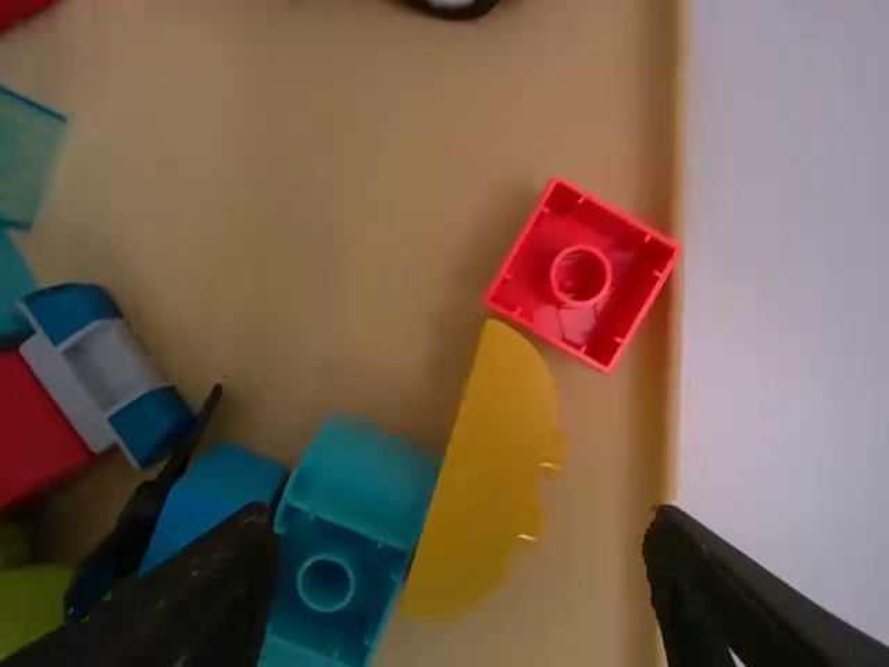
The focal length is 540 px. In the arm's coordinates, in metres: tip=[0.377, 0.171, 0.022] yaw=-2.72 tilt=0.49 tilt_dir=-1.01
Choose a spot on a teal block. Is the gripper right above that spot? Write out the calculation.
Teal block: pixel (356, 520)
Going straight down, the gripper lands at: (465, 509)
Offset right in the picture ~ -0.025 m
Offset up in the picture ~ -0.004 m
Picture right, in the arm's axes = (cos(yaw), sin(yaw)) = (cos(-2.72), sin(-2.72)) = (-0.912, -0.409)
Picture up, in the arm's axes = (-sin(yaw), cos(yaw)) = (0.409, -0.912)
Move = offset right * picture right + offset up * picture up = -0.025 * (-0.912, -0.409) + (-0.004) * (0.409, -0.912) = (0.021, 0.014) m
New position = tip + move = (0.377, 0.171) + (0.021, 0.014) = (0.398, 0.185) m
Distance to move = sqrt(0.021**2 + 0.014**2) = 0.025 m
Lined up (within 0.02 m)? 0.025 >= 0.02, so no
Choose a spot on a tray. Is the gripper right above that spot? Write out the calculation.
Tray: pixel (346, 181)
Going straight down, the gripper lands at: (465, 509)
Offset right in the picture ~ -0.031 m
Offset up in the picture ~ 0.077 m
Picture right, in the arm's axes = (cos(yaw), sin(yaw)) = (cos(-2.72), sin(-2.72)) = (-0.912, -0.409)
Picture up, in the arm's axes = (-sin(yaw), cos(yaw)) = (0.409, -0.912)
Move = offset right * picture right + offset up * picture up = -0.031 * (-0.912, -0.409) + 0.077 * (0.409, -0.912) = (0.060, -0.058) m
New position = tip + move = (0.377, 0.171) + (0.060, -0.058) = (0.437, 0.113) m
Distance to move = sqrt(0.060**2 + (-0.058)**2) = 0.083 m
Lined up (within 0.02 m)? 0.083 >= 0.02, so no
